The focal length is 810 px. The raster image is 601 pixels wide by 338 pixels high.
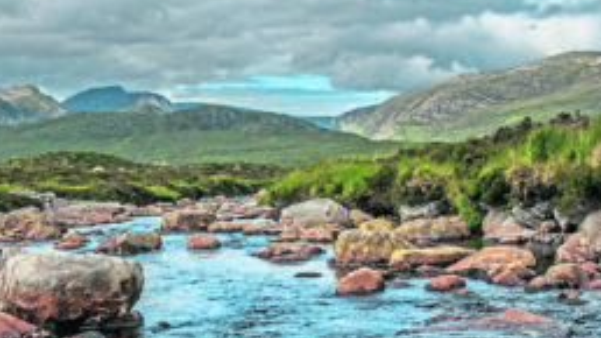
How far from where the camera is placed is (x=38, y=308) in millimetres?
17557

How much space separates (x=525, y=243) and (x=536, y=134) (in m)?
7.17

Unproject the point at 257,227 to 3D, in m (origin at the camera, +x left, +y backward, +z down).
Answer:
(2.64, -48.10, 3.45)

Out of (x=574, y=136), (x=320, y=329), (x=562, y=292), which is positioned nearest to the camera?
(x=320, y=329)

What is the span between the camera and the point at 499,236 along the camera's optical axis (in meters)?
36.0

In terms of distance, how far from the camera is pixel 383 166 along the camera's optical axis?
5478 centimetres

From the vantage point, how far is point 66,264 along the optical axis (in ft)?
59.6

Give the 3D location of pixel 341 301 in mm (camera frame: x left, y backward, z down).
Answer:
(-996, -22028, 3530)

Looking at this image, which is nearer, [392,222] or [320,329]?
[320,329]

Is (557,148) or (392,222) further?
(392,222)

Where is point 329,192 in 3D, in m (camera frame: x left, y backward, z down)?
(-1.81, -57.83, 1.66)

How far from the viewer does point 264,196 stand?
240ft

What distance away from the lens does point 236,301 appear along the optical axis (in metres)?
22.5

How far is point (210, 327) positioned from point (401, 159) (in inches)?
1528

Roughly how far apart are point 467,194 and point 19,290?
27.4 meters

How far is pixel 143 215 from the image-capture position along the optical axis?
70.8 metres

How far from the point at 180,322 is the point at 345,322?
3888 mm

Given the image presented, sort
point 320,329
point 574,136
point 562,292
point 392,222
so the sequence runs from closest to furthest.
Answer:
point 320,329 < point 562,292 < point 574,136 < point 392,222

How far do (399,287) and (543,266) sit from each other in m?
5.57

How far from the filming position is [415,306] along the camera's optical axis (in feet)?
69.2

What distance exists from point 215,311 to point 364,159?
52.1 metres

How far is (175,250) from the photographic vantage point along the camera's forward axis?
38.3 meters

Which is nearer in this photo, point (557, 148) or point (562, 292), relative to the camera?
point (562, 292)
